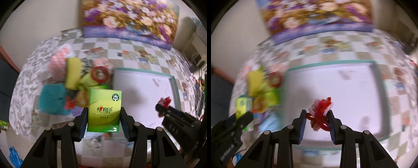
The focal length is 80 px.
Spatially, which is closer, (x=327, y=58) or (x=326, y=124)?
(x=326, y=124)

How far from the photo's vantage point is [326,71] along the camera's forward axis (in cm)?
24.1

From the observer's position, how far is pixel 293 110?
0.22 meters

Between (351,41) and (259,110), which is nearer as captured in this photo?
(259,110)

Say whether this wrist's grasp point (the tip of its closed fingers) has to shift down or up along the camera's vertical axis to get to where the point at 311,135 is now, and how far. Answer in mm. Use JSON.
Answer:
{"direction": "down", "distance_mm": 83}

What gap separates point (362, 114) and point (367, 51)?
0.24 metres

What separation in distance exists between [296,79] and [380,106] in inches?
10.84

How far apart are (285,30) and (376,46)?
45.8 centimetres

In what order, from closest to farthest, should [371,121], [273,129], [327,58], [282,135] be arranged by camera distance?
[282,135] → [371,121] → [273,129] → [327,58]

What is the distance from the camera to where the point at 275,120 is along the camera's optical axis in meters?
0.21

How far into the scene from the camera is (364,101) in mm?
186

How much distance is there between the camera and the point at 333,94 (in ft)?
0.70

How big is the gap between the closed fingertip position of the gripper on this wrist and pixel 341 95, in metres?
0.11

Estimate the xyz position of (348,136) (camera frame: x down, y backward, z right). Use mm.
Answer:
(42, -61, 30)

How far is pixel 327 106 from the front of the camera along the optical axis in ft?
0.36

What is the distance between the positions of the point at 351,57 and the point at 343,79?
0.10 m

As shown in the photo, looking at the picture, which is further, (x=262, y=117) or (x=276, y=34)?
(x=276, y=34)

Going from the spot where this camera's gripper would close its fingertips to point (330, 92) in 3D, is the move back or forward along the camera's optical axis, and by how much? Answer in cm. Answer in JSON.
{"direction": "forward", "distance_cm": 8.8}

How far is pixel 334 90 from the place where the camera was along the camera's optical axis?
0.22 m

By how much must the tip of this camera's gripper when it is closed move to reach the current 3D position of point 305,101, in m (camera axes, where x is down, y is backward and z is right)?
(-0.006, -0.095, -0.032)

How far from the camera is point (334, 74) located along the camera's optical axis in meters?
0.23

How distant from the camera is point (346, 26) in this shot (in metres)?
0.28

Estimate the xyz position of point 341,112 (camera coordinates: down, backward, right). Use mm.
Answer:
(55, -192, 68)

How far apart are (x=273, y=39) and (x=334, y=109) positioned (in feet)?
1.62

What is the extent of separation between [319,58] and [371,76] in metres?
0.19

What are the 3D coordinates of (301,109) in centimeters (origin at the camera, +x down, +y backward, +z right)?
(5.2, -22.0, -4.2)

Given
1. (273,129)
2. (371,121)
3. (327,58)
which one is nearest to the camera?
(371,121)
